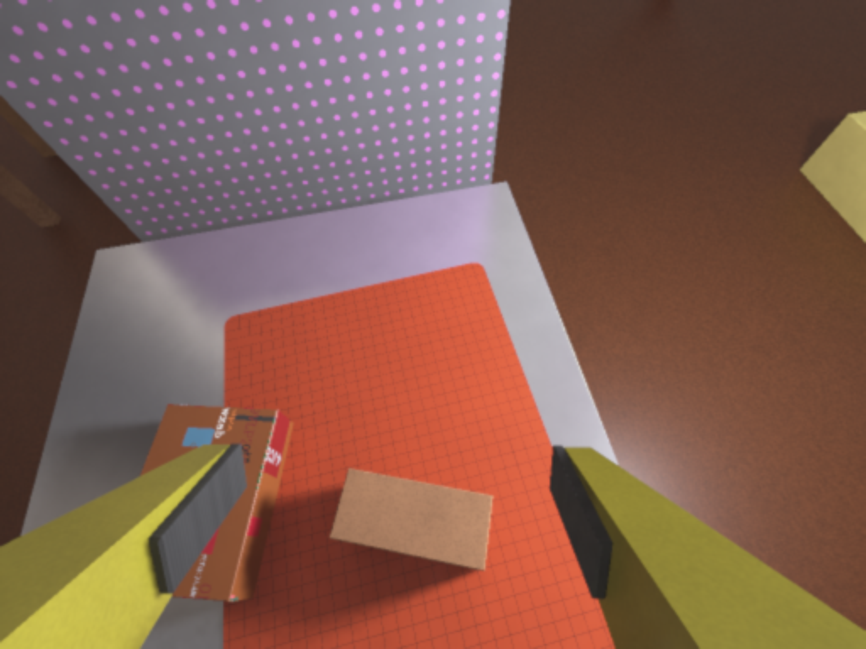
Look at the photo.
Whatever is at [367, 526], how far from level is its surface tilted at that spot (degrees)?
0°.
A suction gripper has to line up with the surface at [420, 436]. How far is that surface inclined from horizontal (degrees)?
0°.
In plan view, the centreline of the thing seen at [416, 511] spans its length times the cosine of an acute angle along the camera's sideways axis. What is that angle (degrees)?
11°.
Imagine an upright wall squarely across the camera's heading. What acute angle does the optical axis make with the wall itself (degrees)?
30°.
